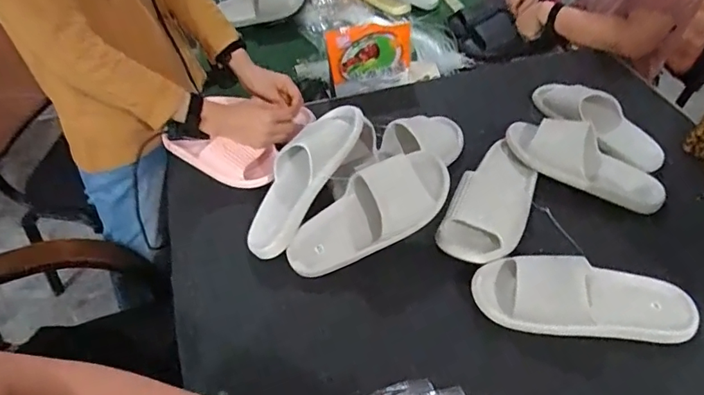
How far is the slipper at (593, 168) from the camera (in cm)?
83.7
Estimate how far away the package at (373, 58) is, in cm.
106.4
